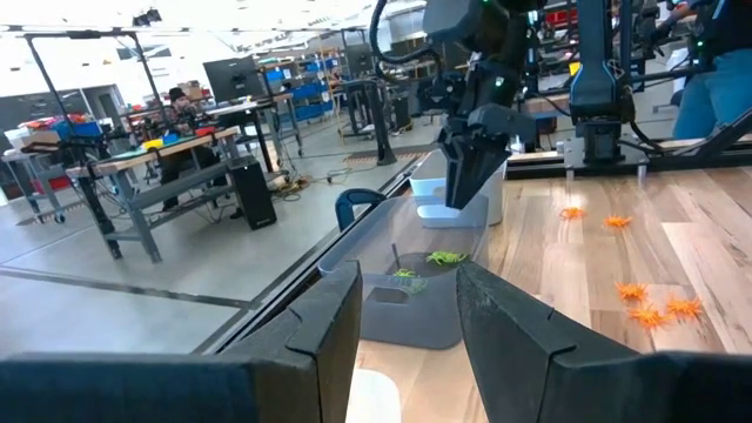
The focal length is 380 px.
From the end effector fingertips to the green spider located at [442, 257] it is 0.38 m.
